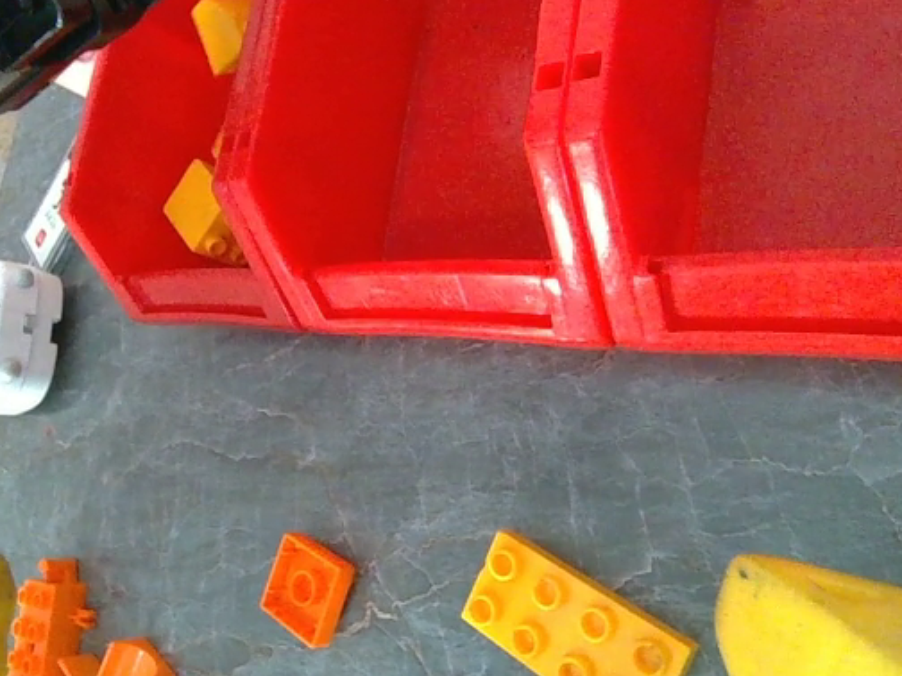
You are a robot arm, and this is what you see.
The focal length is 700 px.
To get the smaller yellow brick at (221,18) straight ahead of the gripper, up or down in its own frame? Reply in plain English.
To aim directly at the smaller yellow brick at (221,18), the end effector must shift, in its own frame, up.
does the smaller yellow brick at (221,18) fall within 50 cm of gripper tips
Yep.
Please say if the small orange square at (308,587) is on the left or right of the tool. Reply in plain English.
Compared with the jaws, the small orange square at (308,587) is off to the left.
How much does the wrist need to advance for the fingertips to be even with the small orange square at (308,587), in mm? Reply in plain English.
Only counting the approach direction, the small orange square at (308,587) is forward of the fingertip plane by 132 mm.
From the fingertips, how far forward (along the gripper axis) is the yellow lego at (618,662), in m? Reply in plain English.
The yellow lego at (618,662) lies ahead of the gripper tips, along the gripper axis, by 0.065 m.
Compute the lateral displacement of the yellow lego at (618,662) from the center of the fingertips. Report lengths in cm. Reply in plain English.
The left-right offset of the yellow lego at (618,662) with respect to the end effector is 7.0 cm right.
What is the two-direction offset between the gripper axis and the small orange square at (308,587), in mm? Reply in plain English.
The alignment correction needed for the small orange square at (308,587) in the gripper's frame is 22 mm left and 138 mm down.
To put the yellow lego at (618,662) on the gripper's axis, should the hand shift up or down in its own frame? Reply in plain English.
To aim directly at the yellow lego at (618,662), the end effector must shift, in its own frame, down.
